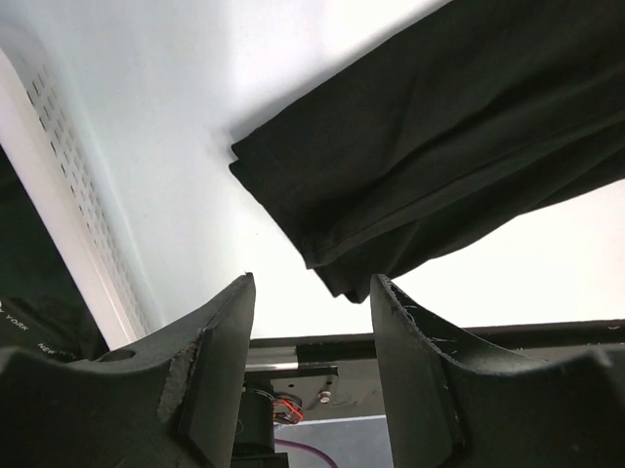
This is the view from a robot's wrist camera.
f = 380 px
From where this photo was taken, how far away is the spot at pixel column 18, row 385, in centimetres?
3.7 centimetres.
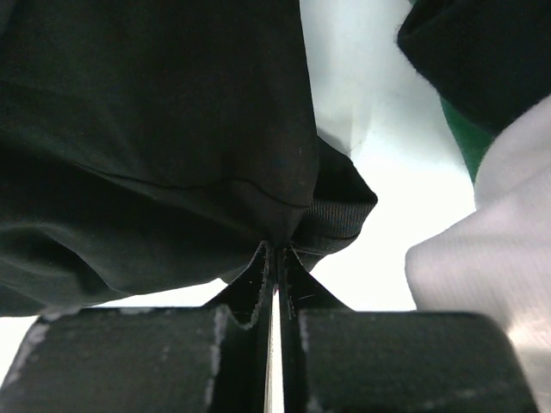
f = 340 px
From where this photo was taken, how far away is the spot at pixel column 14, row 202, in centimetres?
12.0 centimetres.
